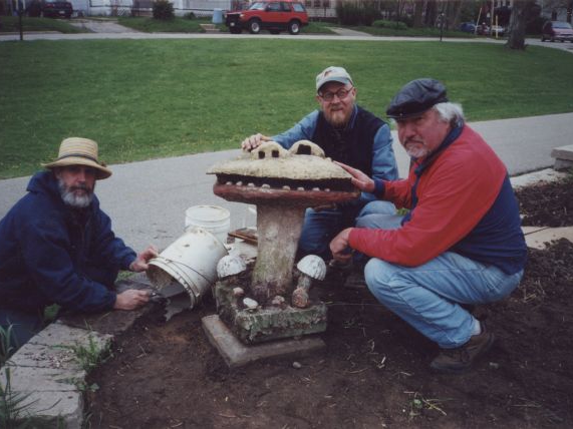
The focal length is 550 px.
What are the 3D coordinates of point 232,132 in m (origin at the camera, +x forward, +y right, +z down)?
(9.73, -0.95, -1.44)

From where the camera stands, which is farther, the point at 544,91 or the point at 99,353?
the point at 544,91

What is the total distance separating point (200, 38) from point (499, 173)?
1867 cm

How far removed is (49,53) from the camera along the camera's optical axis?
1532cm

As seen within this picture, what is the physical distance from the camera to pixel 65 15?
26.9 metres

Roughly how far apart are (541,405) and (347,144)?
2.08m

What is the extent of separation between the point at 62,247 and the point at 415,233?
72.7 inches

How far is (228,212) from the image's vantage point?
415 cm

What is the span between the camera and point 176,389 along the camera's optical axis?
2.57 meters

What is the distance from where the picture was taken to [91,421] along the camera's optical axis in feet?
7.78

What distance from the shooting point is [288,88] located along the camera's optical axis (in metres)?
13.6

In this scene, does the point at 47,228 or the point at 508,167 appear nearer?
the point at 47,228

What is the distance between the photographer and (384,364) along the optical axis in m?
2.78

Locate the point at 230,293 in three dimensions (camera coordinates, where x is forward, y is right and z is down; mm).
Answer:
(2975, -302, 423)

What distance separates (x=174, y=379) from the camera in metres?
2.65

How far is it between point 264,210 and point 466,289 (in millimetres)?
1091

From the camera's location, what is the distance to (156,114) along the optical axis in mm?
10766

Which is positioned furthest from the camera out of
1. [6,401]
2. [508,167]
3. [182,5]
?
[182,5]

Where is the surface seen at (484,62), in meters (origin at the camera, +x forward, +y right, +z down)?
(19.99, 7.15, -5.50)

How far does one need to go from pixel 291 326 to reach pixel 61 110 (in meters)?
9.18

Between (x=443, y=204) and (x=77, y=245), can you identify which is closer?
(x=443, y=204)

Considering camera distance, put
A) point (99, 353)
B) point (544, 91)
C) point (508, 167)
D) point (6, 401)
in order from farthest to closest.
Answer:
point (544, 91), point (508, 167), point (99, 353), point (6, 401)

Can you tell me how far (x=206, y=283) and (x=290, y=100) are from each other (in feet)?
31.4
